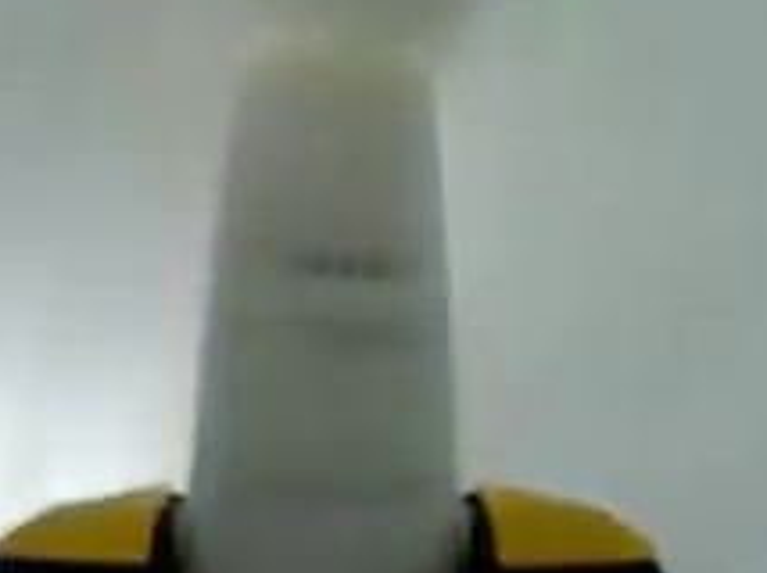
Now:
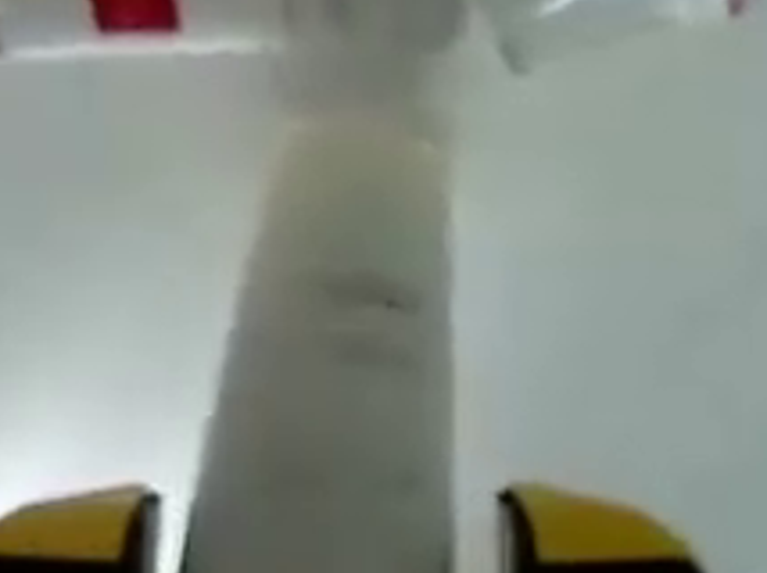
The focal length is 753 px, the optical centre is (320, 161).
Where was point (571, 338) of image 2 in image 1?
[582, 279]
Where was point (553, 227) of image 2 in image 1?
[587, 143]
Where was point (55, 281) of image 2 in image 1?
[20, 160]
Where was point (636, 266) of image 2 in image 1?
[664, 202]
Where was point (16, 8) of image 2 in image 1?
out of view
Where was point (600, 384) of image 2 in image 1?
[602, 338]
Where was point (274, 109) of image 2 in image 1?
out of view
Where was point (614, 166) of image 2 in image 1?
[662, 79]
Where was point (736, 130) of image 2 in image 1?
out of view
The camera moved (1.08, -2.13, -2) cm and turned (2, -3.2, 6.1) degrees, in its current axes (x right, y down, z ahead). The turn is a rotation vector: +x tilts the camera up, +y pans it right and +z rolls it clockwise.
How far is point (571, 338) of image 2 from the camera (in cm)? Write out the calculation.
Match in image 1: (582, 279)
Lens distortion: too large to triangulate
Depth ≈ 20.3 cm
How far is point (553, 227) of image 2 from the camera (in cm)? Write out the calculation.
Match in image 1: (587, 143)
Lens distortion: too large to triangulate
Depth ≈ 17.6 cm
